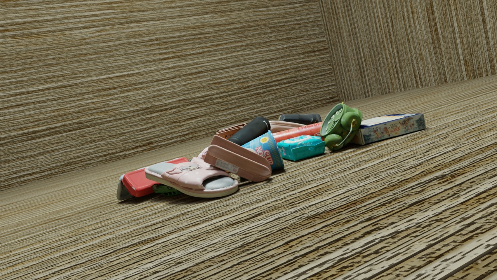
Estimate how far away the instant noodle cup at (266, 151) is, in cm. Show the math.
Edges: (259, 136), (278, 170)
Physical size across the view ≈ 9.4 cm
Apparent size = √((278 − 259)² + (170 − 136)²) = 39 px
Focal length ≈ 360 px
Distance from the camera = focal length × physical size / apparent size = 360 × 9.4 / 39 = 86.8 cm
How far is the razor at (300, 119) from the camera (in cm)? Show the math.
Edges: (278, 119), (321, 119)
Physical size across the view ≈ 16.1 cm
Apparent size = 321 − 278 = 43 px
Distance from the camera = focal length × physical size / apparent size = 360 × 16.1 / 43 = 134.8 cm
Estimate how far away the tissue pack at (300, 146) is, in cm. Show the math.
Edges: (280, 153), (324, 141)
Physical size across the view ≈ 12.1 cm
Apparent size = √((324 − 280)² + (153 − 141)²) = 46 px
Distance from the camera = focal length × physical size / apparent size = 360 × 12.1 / 46 = 94.7 cm
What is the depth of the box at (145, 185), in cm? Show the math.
Edges: (118, 181), (188, 161)
Physical size across the view ≈ 19.5 cm
Apparent size = √((188 − 118)² + (181 − 161)²) = 73 px
Distance from the camera = focal length × physical size / apparent size = 360 × 19.5 / 73 = 96.2 cm
